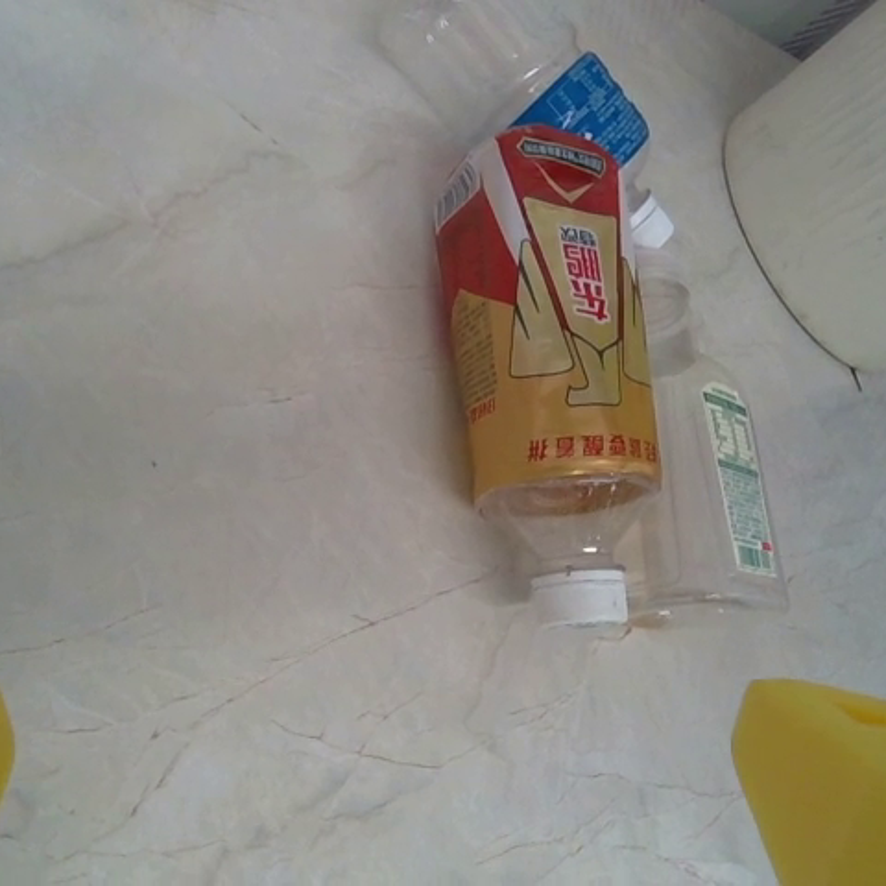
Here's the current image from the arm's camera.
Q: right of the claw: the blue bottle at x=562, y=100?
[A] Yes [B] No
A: A
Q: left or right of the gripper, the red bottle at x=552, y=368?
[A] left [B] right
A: B
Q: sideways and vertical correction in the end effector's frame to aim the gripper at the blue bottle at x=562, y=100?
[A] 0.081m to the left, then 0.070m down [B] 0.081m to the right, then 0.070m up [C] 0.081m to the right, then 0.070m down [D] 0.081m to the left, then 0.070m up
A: B
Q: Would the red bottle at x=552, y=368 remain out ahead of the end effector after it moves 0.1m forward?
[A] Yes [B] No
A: A
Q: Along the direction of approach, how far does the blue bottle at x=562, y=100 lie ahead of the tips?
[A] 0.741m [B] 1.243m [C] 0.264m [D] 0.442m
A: C
